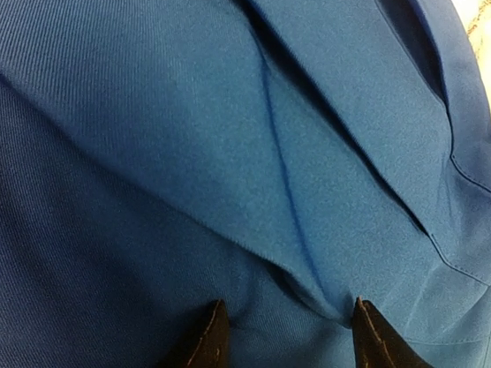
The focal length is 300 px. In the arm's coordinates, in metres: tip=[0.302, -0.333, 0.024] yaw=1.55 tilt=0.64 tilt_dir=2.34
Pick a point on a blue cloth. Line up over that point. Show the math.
Blue cloth: pixel (290, 166)
Spot straight below the gripper: (283, 311)
Gap right in the image ≈ 0.004 m
Gap up in the image ≈ 0.052 m
Image right, in the arm's axes = (cos(yaw), sin(yaw)) = (cos(1.55), sin(1.55)) = (0.021, 1.000)
Image up, in the arm's axes = (-sin(yaw), cos(yaw)) = (-1.000, 0.021)
Move = gap right · image right + gap up · image up = 0.004 · (0.021, 1.000) + 0.052 · (-1.000, 0.021) = (-0.052, 0.005) m
Goal = tip + move = (0.302, -0.333) + (-0.052, 0.005) = (0.250, -0.328) m
Length of the move = √((-0.052)² + 0.005²) = 0.052 m
Lined up already (within 0.02 m)? 0.052 ≥ 0.02, so no
